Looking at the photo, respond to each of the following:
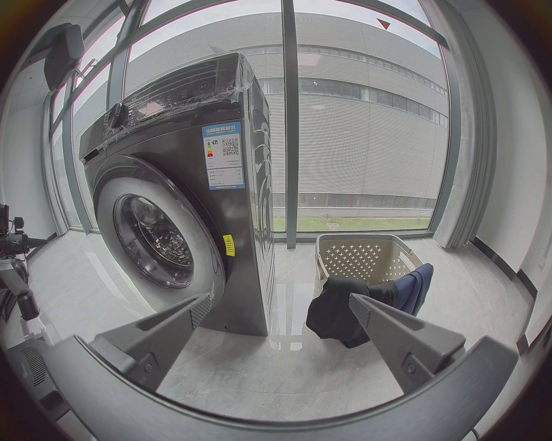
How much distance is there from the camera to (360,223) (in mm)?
1136

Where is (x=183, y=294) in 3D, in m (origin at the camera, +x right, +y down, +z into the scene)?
(-0.273, 0.218, 0.370)

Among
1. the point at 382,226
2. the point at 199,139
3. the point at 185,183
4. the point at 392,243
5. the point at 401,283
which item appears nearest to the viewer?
the point at 199,139

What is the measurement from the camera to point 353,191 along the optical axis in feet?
3.355

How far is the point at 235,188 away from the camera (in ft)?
0.816

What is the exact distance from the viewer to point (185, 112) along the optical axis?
18.7 cm

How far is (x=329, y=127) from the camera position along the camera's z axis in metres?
0.844

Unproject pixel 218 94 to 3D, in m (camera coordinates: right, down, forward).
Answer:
(-0.085, -0.186, 0.173)

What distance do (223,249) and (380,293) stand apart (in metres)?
0.430

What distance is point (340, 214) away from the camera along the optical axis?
3.645 feet

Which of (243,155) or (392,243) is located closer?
(243,155)

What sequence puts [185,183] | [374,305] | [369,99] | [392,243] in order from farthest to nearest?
[369,99]
[392,243]
[185,183]
[374,305]

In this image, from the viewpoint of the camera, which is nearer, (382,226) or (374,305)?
(374,305)

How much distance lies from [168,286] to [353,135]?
1250 millimetres

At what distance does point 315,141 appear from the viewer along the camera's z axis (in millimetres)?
891

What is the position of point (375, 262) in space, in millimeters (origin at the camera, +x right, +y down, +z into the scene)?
(459, 198, 602)

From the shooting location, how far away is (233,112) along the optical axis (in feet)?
0.638

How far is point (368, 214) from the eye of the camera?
1.098 metres

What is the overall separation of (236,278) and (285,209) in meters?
0.761

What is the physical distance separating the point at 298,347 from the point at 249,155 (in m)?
0.659

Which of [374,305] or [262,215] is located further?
[262,215]

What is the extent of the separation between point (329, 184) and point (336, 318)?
0.869 meters

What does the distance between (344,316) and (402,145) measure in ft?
4.008
